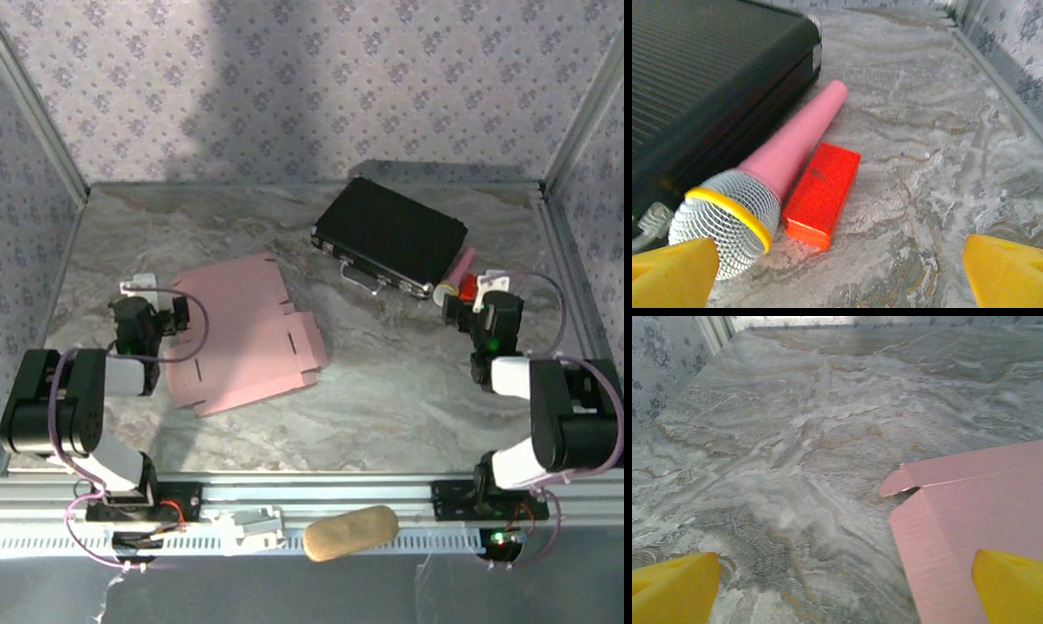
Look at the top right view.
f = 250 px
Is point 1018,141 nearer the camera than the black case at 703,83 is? no
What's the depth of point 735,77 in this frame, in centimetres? 15.4 cm
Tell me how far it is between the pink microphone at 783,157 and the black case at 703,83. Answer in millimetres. 64 mm
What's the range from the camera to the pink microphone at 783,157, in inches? 6.4 in
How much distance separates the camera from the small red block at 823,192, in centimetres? 14.9 cm
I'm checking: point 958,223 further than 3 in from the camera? yes
